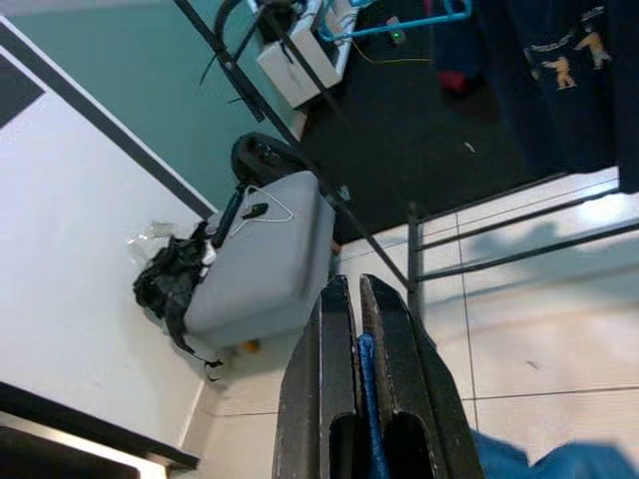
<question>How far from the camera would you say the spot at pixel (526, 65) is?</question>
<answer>~60.6 cm.</answer>
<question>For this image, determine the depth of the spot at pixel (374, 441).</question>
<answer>~6.7 cm.</answer>
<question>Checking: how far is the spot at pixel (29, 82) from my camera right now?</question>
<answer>~116.5 cm.</answer>
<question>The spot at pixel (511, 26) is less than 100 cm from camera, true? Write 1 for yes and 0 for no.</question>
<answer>1</answer>
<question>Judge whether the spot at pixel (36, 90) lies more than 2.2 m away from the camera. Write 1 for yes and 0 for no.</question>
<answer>0</answer>
